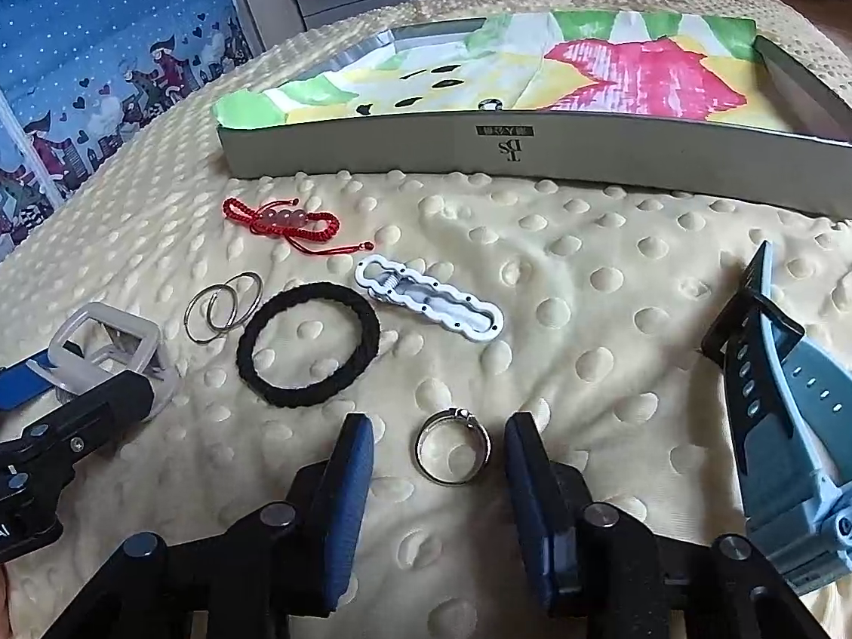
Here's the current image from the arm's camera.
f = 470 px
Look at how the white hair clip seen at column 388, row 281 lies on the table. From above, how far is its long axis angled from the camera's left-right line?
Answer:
Roughly 40°
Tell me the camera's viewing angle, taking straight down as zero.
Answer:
Roughly 45°
